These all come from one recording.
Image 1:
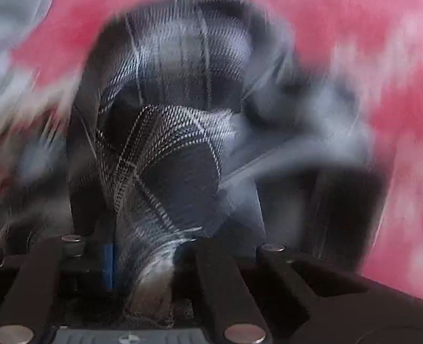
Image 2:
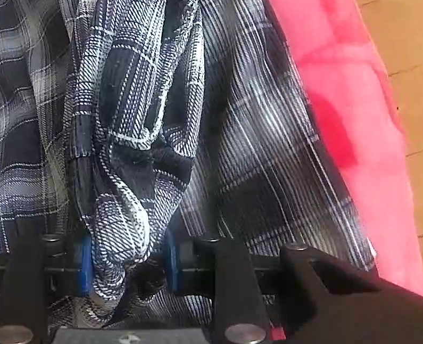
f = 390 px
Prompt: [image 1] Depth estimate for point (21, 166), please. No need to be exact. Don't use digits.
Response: Thirteen inches

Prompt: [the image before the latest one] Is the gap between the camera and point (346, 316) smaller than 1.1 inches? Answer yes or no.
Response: No

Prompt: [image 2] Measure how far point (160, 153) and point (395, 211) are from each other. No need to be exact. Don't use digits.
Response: Six inches

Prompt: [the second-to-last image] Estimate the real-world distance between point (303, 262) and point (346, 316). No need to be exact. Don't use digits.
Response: One inch

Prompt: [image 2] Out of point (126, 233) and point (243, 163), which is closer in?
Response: Point (126, 233)

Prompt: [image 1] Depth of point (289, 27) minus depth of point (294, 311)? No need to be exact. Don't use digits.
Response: Eleven inches

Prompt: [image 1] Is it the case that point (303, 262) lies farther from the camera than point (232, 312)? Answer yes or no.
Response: Yes

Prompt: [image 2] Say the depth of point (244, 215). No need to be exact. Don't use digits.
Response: Seven inches

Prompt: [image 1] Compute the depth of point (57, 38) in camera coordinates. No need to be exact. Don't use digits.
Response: Seventeen inches

